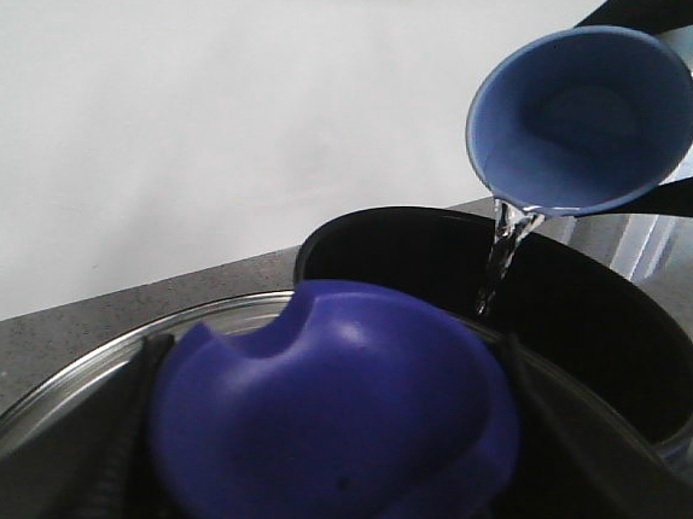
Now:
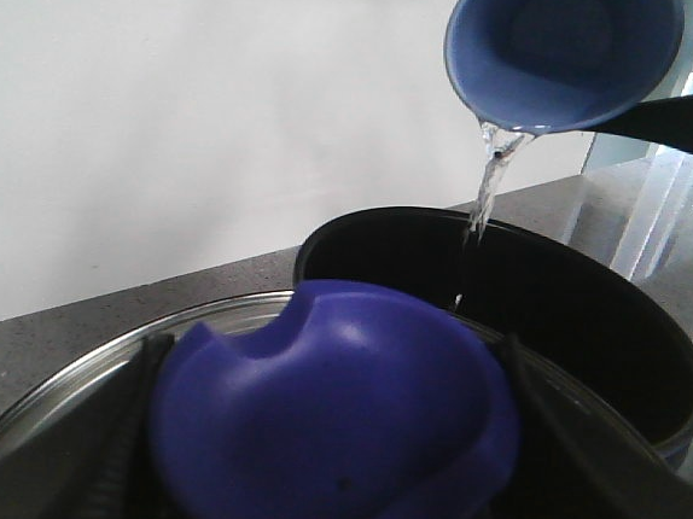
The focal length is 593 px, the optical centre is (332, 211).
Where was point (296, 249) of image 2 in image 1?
[296, 248]
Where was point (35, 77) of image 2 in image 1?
[36, 77]
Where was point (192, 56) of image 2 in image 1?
[193, 55]
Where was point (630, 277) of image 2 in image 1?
[630, 276]
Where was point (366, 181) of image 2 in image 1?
[366, 181]
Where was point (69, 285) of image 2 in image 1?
[69, 285]
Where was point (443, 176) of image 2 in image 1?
[443, 176]
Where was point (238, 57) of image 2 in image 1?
[239, 56]
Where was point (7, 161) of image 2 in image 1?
[8, 160]
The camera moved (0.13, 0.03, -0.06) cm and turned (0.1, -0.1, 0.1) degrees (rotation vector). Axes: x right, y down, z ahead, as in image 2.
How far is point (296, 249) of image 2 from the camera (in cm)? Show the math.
Match in image 1: (296, 248)
Lens distortion: small
Without the rotation = (296, 248) rotated by (-0.1, 0.1, -0.1) degrees = (297, 249)
Parallax in x = 297 - 296 = 1 px, too small to triangulate
Depth by eye ≈ 54.2 cm
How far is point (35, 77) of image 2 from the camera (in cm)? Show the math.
Match in image 1: (36, 77)
Lens distortion: small
Without the rotation = (36, 77) rotated by (-0.1, 0.1, -0.1) degrees = (37, 79)
Parallax in x = 37 - 35 = 2 px, too small to triangulate
Depth by eye ≈ 34.7 cm
